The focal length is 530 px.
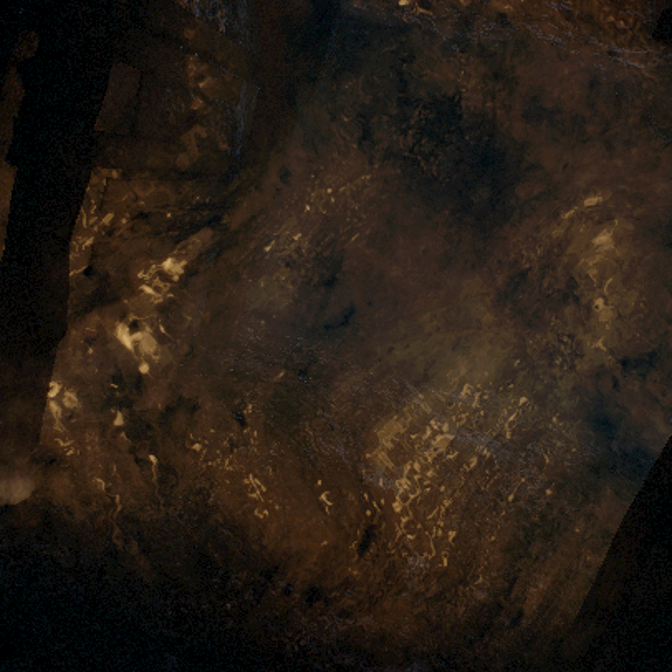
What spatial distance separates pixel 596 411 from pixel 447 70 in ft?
18.3

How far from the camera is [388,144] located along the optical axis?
7484 millimetres

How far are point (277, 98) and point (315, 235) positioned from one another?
9.66 feet

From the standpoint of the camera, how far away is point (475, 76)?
6519 mm

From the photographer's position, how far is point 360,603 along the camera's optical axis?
376 centimetres

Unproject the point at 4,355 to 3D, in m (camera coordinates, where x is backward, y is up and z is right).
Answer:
(-3.39, -0.11, -1.97)

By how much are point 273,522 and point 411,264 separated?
4465 mm

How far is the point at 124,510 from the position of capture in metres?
4.01

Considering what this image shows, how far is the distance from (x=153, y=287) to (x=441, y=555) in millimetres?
3480

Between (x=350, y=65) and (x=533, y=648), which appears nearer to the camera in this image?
(x=533, y=648)

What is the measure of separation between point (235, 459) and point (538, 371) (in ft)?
17.6

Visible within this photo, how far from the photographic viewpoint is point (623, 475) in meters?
6.41

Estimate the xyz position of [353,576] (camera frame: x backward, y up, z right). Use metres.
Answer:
(-3.97, -1.75, 0.14)

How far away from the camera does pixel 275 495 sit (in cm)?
441

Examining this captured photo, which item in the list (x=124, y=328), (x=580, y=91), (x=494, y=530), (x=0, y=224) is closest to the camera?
(x=0, y=224)

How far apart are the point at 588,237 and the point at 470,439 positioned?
3285 mm

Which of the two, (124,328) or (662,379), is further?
(662,379)

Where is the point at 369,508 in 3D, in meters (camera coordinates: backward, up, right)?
(-4.54, -1.45, 0.30)

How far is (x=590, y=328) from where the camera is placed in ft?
24.6

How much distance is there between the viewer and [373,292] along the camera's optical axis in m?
7.96

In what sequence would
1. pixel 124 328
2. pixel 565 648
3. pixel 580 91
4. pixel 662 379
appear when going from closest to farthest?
1. pixel 565 648
2. pixel 124 328
3. pixel 580 91
4. pixel 662 379

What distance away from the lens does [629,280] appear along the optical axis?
23.1 feet

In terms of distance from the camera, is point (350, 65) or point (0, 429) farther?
point (350, 65)
